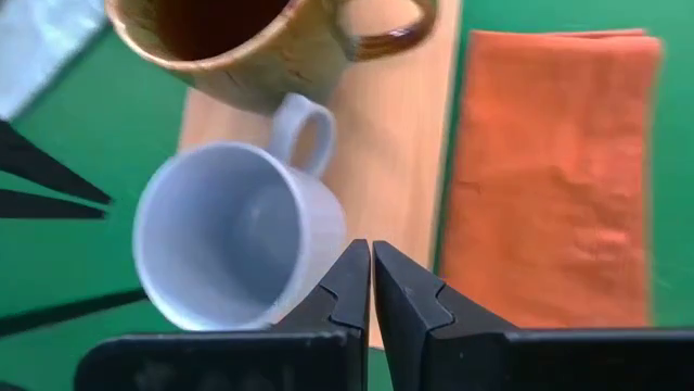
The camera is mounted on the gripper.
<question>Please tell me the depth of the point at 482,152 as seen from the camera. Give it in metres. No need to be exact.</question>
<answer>0.25 metres</answer>
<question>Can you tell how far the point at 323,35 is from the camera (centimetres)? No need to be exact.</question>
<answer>16 centimetres</answer>
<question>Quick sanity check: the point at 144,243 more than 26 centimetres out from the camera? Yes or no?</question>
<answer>no</answer>
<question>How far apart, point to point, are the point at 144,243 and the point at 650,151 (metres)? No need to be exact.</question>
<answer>0.31 metres</answer>
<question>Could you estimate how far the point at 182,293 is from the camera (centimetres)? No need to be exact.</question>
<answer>17 centimetres</answer>
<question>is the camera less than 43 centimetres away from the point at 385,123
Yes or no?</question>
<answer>yes</answer>
